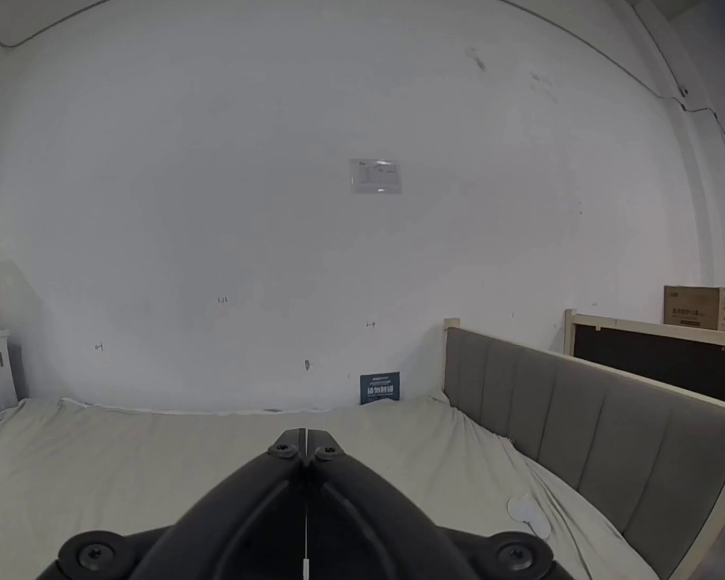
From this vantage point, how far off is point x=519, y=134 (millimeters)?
1471 mm
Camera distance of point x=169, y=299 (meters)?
1.102 m
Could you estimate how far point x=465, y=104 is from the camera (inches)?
55.0 in
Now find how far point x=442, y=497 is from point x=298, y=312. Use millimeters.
872 mm
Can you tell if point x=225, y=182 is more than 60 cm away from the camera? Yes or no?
Yes
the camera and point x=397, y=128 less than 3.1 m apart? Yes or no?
Yes
